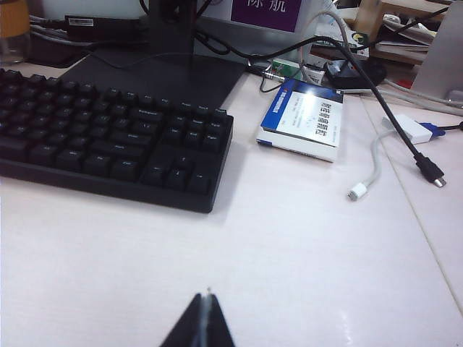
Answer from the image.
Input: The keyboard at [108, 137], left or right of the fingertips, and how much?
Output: Left 11.5 centimeters.
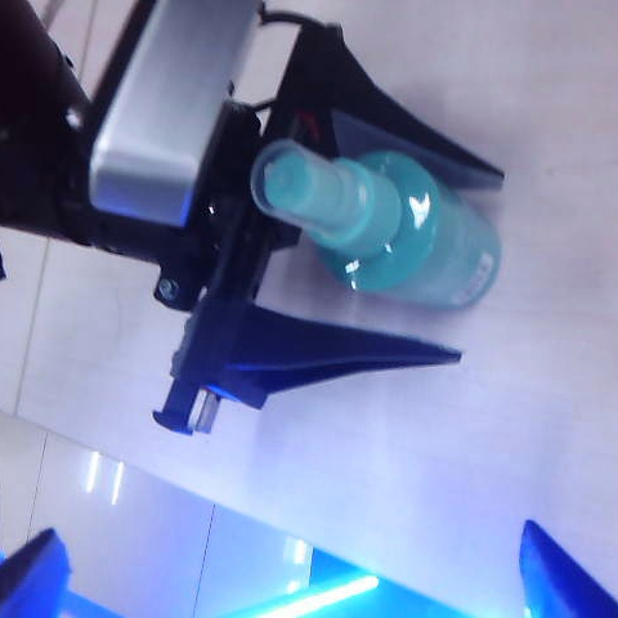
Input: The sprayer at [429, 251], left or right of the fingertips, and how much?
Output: Right 3.1 centimeters.
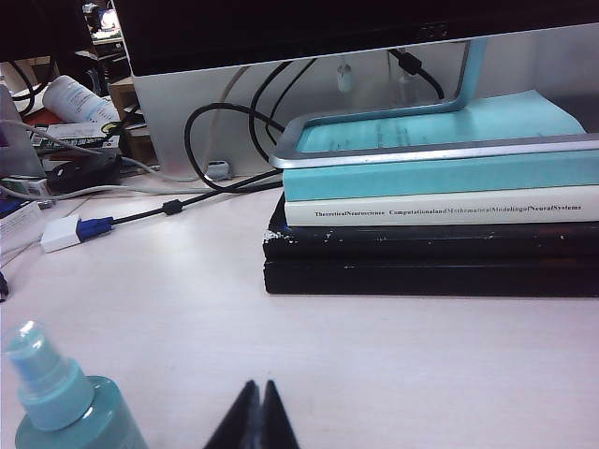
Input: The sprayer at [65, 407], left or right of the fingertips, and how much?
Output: Left 9.0 centimeters.
